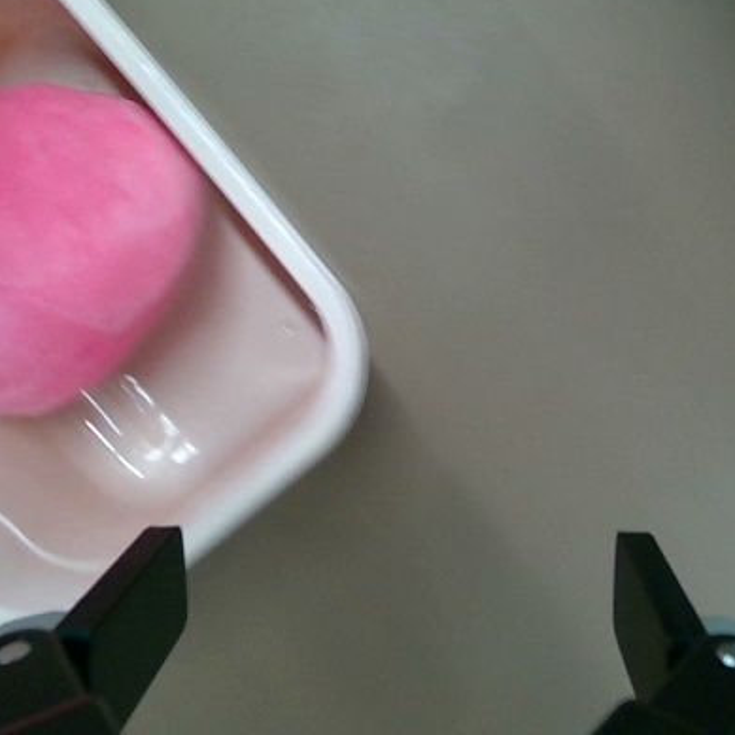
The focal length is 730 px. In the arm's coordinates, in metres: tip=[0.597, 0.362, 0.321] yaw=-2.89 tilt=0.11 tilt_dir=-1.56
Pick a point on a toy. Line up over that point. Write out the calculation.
Toy: at (29, 216)
Where the gripper would land: (423, 371)
Error right in the picture ~ -0.193 m
Error up in the picture ~ 0.095 m
Picture right, in the arm's axes = (cos(yaw), sin(yaw)) = (cos(-2.89), sin(-2.89)) = (-0.969, -0.249)
Picture up, in the arm's axes = (-sin(yaw), cos(yaw)) = (0.249, -0.969)
Move = error right * picture right + error up * picture up = -0.193 * (-0.969, -0.249) + 0.095 * (0.249, -0.969) = (0.211, -0.044) m
Goal = tip + move = (0.597, 0.362) + (0.211, -0.044) = (0.808, 0.318) m
Distance to move = sqrt(0.211**2 + (-0.044)**2) = 0.216 m
Lined up already (within 0.02 m)? 0.216 >= 0.02, so no
